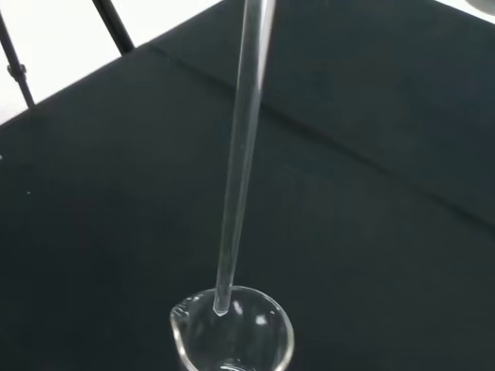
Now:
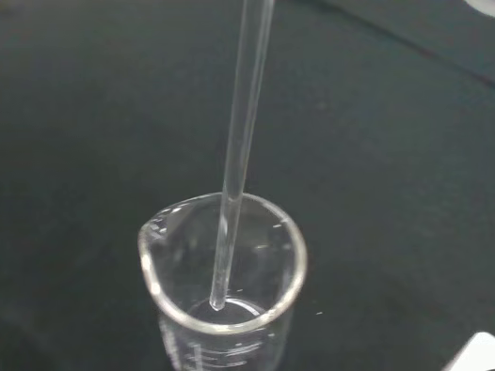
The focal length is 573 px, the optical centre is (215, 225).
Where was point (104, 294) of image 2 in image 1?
[129, 361]
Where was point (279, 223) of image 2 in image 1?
[274, 310]
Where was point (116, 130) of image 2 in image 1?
[137, 223]
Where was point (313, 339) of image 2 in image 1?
out of view
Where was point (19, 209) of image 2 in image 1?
[58, 288]
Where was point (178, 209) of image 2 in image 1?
[198, 298]
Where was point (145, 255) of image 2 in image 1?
[174, 329]
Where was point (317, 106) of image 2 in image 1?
[300, 209]
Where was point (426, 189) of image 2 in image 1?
[386, 281]
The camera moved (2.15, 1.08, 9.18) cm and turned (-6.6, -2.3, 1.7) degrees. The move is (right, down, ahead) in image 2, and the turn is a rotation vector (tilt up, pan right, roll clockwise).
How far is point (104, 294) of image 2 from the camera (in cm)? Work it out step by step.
In image 1: (129, 361)
Lens distortion: small
Corrected for the turn = (129, 361) rotated by (6.6, 2.3, -1.7) degrees = (157, 294)
Shift in x = 157 - 104 = 53 px
Pixels from centre = 157 - 215 = -58 px
Depth = (focal length × move right - pixels from centre × move ahead) / shift = (573 × 2.15 - (-58) × 9.18) / 53 = (1231.95 - (-532.44)) / 53 = 1764.39 / 53 = 33.3 cm
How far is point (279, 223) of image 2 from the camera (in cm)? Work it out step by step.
In image 1: (274, 310)
Lens distortion: small
Corrected for the turn = (274, 310) rotated by (6.6, 2.3, -1.7) degrees = (298, 242)
Shift in x = 298 - 279 = 19 px
Pixels from centre = 298 - 215 = 83 px
Depth = (focal length × move right - pixels from centre × move ahead) / shift = (573 × 2.15 - 83 × 9.18) / 19 = (1231.95 - 761.94) / 19 = 470.01 / 19 = 24.7 cm
